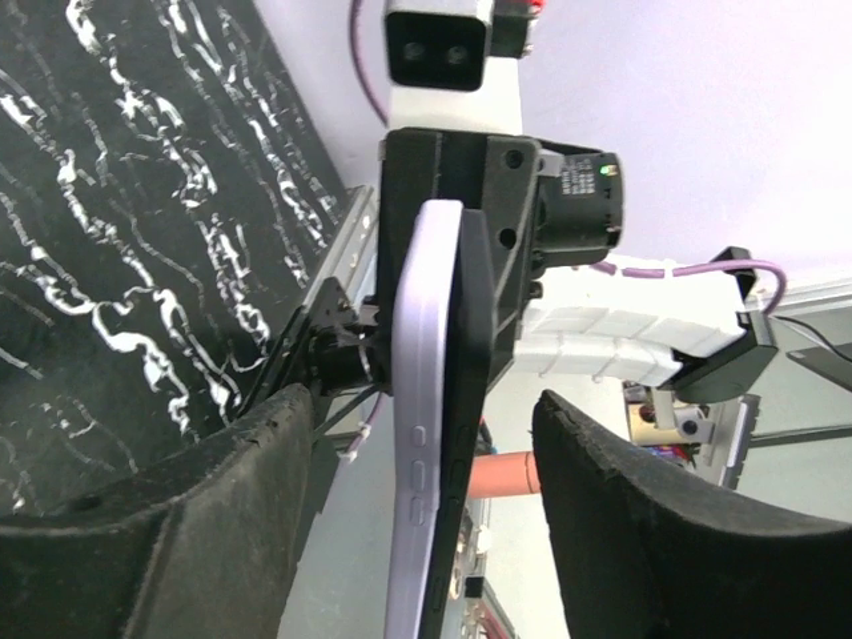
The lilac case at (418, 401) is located 0.6cm from the end effector's fingertips.
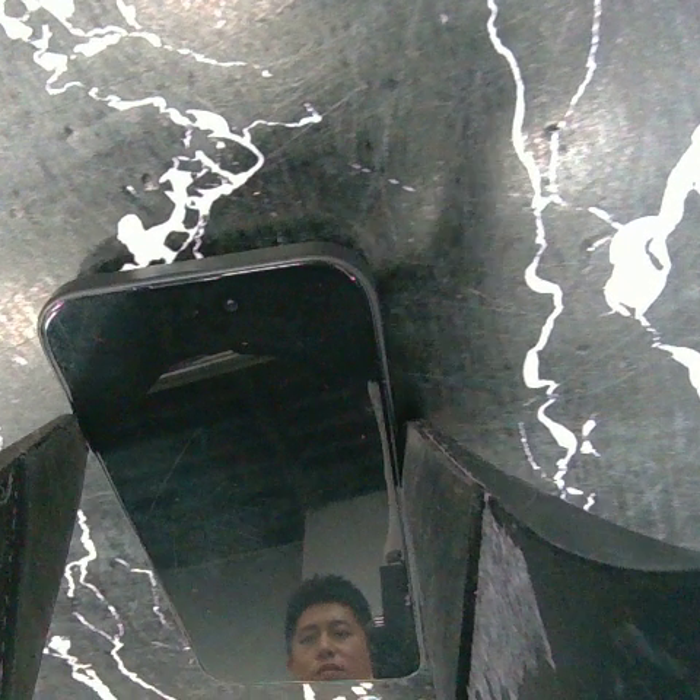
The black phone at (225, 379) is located 2.0cm from the end effector's fingertips.
